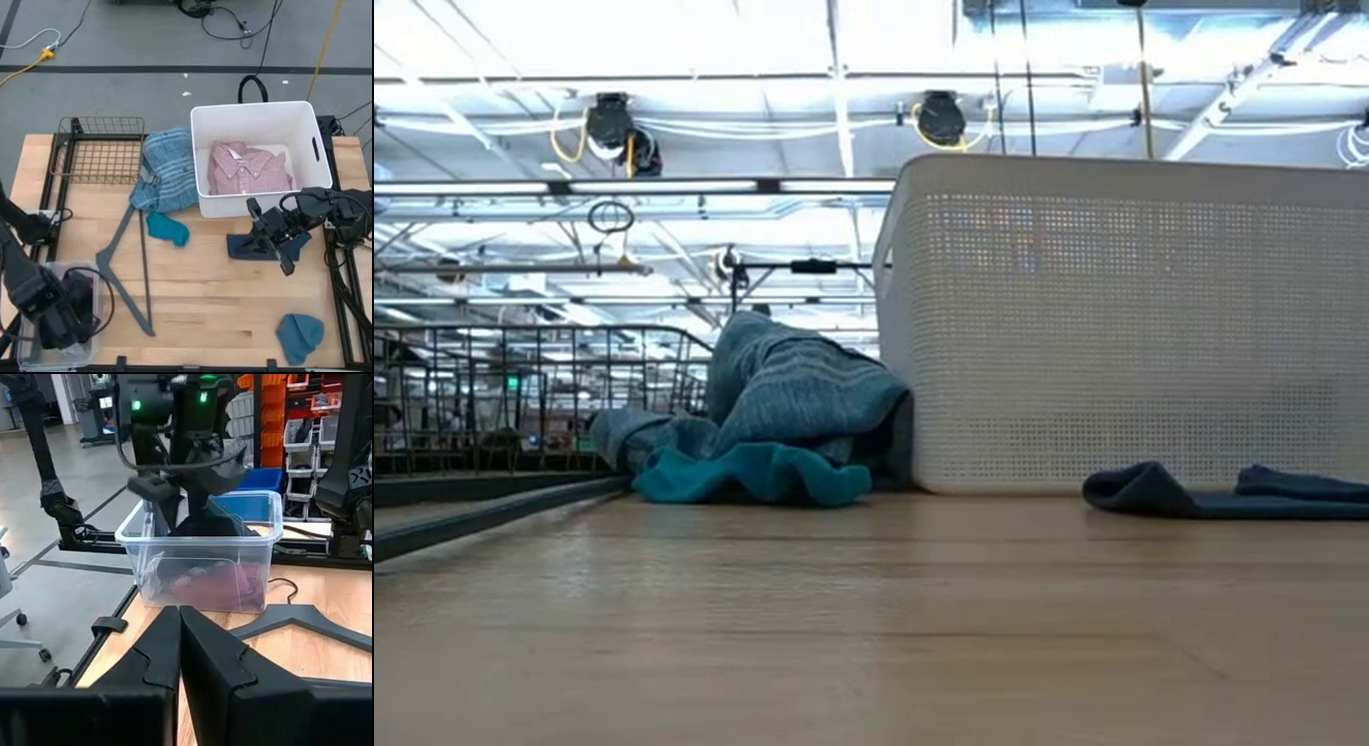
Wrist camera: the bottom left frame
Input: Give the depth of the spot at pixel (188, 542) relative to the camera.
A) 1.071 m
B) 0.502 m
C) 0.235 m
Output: B)
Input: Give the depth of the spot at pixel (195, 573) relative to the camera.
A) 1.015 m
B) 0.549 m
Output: B)
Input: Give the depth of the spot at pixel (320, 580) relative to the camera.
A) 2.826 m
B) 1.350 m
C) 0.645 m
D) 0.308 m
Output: C)
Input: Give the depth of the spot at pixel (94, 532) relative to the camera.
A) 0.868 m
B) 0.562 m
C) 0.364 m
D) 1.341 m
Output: A)
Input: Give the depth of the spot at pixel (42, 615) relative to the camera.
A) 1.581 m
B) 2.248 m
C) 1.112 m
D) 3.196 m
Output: B)
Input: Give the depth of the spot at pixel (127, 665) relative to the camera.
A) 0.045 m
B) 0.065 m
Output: B)
